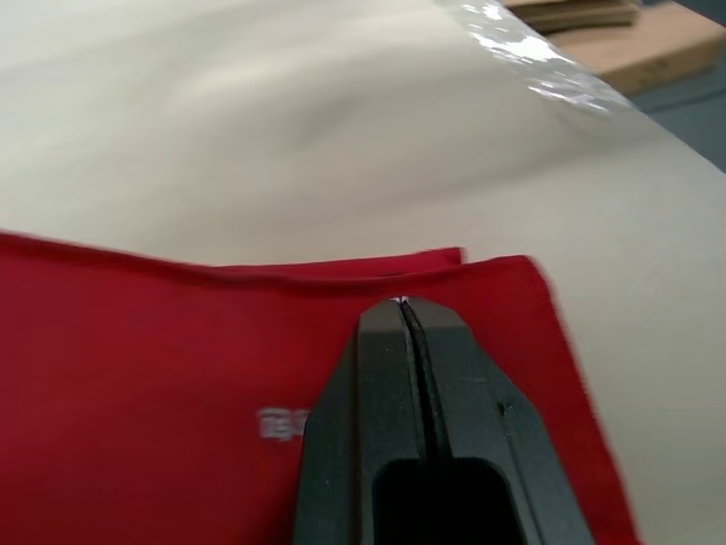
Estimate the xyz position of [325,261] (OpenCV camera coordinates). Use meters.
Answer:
(-0.010, -0.003, 0.127)

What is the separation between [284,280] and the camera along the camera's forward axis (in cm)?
11.3

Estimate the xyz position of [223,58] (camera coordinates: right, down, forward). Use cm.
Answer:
(-6.2, -9.6, 21.1)

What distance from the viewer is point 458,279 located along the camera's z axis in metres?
0.114

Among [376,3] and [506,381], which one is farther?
[376,3]

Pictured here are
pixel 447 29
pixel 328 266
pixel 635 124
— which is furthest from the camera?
pixel 447 29

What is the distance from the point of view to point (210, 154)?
0.168m

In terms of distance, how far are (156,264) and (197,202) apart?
0.106ft

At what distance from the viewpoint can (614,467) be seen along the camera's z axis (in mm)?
85

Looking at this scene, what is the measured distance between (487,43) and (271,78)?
0.308 feet

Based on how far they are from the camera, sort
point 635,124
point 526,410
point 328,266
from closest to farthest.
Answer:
point 526,410, point 328,266, point 635,124

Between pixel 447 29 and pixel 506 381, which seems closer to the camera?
pixel 506 381

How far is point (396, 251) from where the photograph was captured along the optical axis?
0.420 feet

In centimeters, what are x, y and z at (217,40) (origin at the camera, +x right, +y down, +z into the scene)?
(-6.9, -11.0, 22.3)

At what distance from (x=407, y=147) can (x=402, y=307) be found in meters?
0.090

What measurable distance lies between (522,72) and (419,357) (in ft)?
0.518

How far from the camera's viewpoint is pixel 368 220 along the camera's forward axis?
0.139 metres

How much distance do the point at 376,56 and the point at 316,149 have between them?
0.219 feet

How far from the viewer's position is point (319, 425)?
6.2 centimetres

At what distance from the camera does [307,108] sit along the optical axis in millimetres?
181

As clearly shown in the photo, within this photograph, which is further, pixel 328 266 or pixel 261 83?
pixel 261 83

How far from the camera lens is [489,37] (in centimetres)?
20.6

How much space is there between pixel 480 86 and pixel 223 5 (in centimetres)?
15.3
